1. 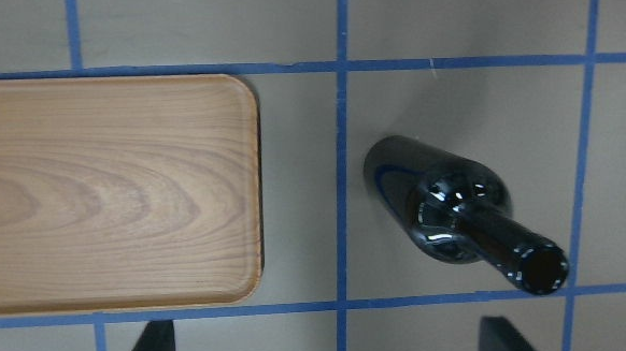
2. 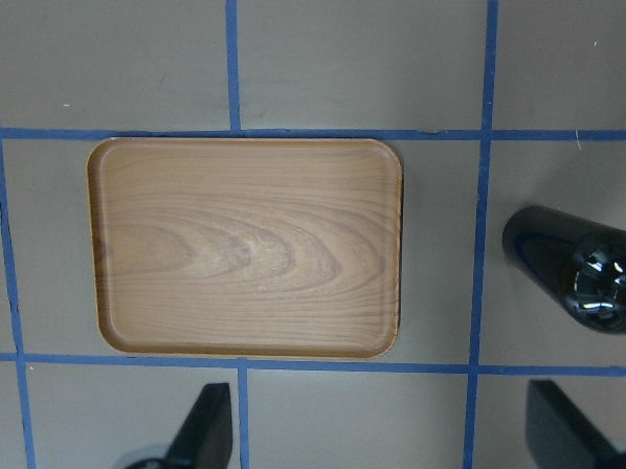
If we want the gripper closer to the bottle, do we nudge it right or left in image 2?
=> right
